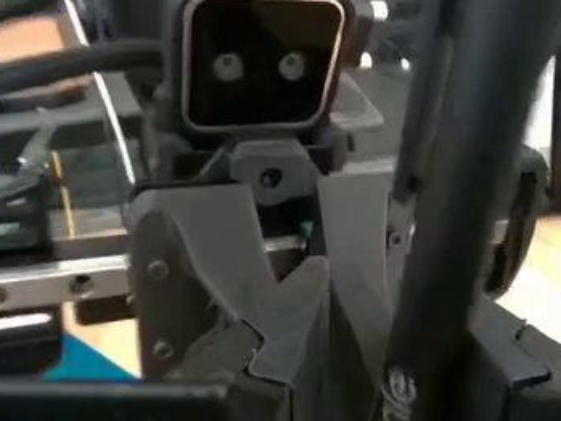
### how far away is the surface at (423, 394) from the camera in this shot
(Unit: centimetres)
Approximately 7.5 centimeters.

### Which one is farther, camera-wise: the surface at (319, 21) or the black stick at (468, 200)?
The surface at (319, 21).

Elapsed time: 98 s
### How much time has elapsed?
98 seconds

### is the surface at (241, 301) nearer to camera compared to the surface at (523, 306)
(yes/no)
Yes.

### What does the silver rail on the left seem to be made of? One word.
Metal

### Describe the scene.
A blurry close-up shows dark grey and black mechanical parts, with a rounded square black panel at the top bearing two round, eye-like spots. A thick black tube slants across the right side in front of them. Behind are a silver rail, more dark equipment, a patch of blue and a light tan surface.

